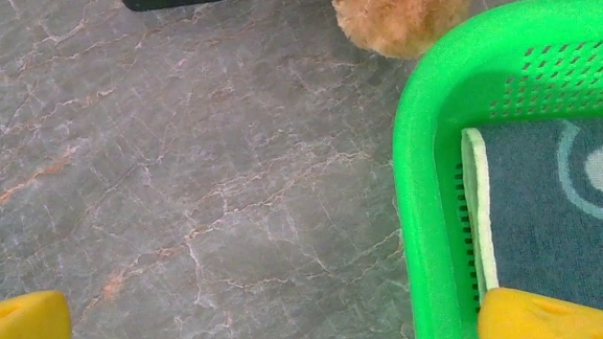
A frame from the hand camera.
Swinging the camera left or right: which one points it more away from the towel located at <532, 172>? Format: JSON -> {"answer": "left"}
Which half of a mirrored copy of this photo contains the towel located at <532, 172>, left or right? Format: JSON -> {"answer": "left"}
